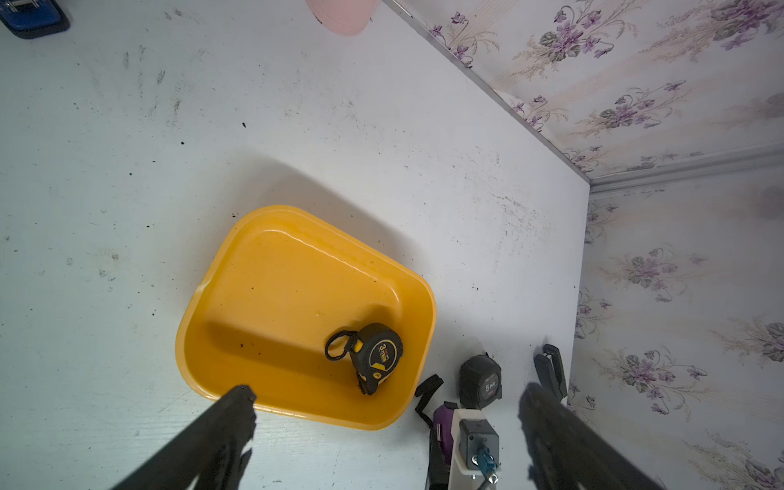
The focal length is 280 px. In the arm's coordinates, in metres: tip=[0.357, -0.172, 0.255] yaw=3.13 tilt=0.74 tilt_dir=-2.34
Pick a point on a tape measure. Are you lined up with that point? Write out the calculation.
Tape measure: pixel (377, 355)
Going straight down, the gripper lands at: (269, 301)
Offset right in the image ≈ 0.116 m
Offset up in the image ≈ -0.066 m
Image right, in the arm's axes = (cos(yaw), sin(yaw)) = (cos(3.13), sin(3.13)) = (-1.000, 0.012)
Image up, in the arm's axes = (-sin(yaw), cos(yaw)) = (-0.012, -1.000)
Move = offset right * image right + offset up * image up = 0.116 * (-1.000, 0.012) + (-0.066) * (-0.012, -1.000) = (-0.115, 0.067) m
New position = tip + move = (0.357, -0.172) + (-0.115, 0.067) = (0.242, -0.105) m
Length of the move = sqrt((-0.115)^2 + 0.067^2) = 0.133 m
Lined up (within 0.02 m)? 0.133 >= 0.02, so no
